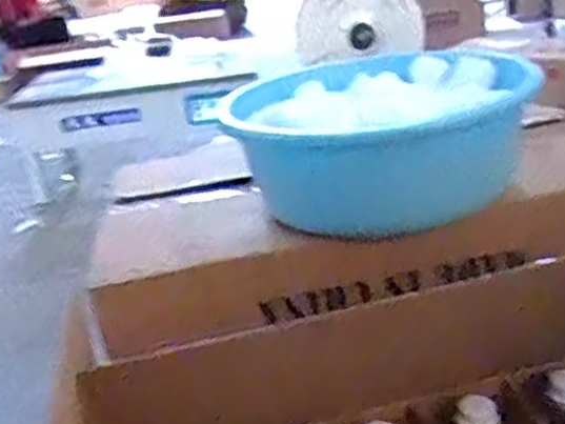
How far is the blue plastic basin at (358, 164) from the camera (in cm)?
90.7
